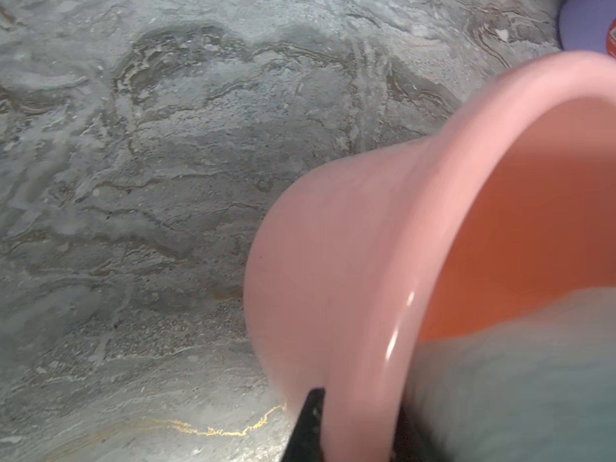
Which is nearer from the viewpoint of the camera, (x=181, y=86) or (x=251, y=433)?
(x=251, y=433)

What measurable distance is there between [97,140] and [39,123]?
0.120 feet

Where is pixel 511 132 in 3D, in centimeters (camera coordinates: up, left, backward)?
(2.0, -4.5, -6.7)

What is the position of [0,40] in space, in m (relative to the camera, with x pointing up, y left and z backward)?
(0.127, 0.214, -0.268)

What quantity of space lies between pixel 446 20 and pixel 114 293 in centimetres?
40.5

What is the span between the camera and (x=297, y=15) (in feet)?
1.029

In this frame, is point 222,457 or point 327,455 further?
point 222,457

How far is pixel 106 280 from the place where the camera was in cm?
25.6

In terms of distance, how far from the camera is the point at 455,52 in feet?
1.148

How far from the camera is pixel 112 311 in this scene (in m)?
0.254

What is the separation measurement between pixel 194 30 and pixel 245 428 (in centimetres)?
29.5

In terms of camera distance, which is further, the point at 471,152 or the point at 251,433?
the point at 251,433

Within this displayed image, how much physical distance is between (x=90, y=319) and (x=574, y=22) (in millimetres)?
575

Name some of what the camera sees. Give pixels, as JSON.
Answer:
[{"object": "pink bucket", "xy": [351, 259]}]

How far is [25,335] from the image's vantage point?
0.245 meters

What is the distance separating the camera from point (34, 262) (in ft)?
0.826

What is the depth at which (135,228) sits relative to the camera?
0.861ft

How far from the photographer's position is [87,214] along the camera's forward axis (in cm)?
26.0
